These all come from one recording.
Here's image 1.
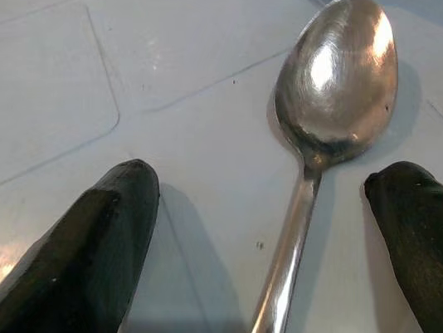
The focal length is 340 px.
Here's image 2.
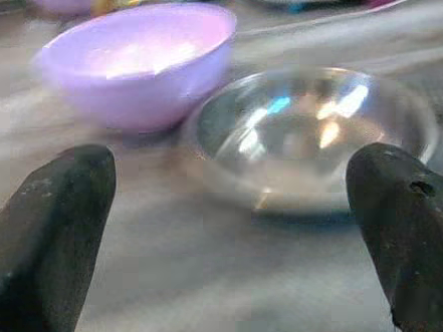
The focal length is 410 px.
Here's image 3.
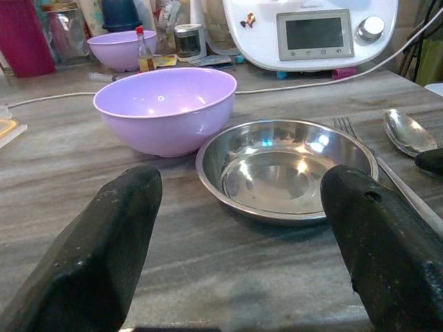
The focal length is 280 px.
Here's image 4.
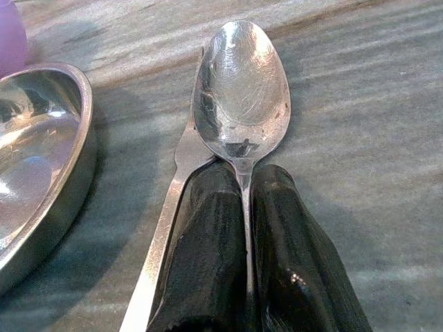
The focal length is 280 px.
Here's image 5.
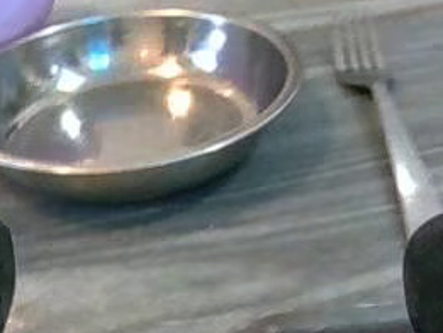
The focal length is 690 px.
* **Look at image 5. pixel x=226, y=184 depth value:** 25 centimetres
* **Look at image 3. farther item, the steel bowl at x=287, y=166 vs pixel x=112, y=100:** pixel x=112, y=100
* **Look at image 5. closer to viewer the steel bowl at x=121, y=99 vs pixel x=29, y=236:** pixel x=29, y=236
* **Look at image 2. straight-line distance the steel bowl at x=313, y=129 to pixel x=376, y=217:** 18 centimetres
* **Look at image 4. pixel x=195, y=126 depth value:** 12 centimetres
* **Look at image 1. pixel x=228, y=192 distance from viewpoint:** 11 centimetres
